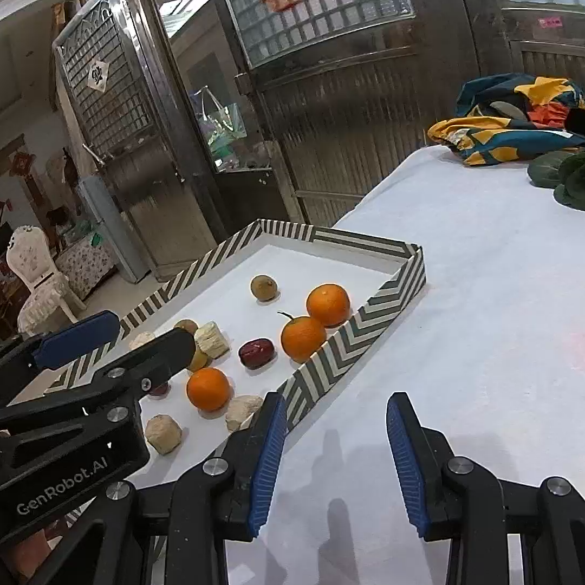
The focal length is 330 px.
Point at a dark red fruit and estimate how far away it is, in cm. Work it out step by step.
Pixel: (254, 353)
Edge pixels: (241, 361), (273, 345)
Span in pixels = sqrt((273 - 241)^2 + (361 - 345)^2) = 36 px
Actual span ≈ 2.7 cm
Distance = focal length * actual span / span in pixels = 330 * 2.7 / 36 = 24.8 cm
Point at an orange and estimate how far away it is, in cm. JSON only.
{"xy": [209, 389], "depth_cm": 21.7}
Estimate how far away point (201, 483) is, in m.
0.069
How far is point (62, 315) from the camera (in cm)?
250.5
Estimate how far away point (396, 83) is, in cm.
64.5
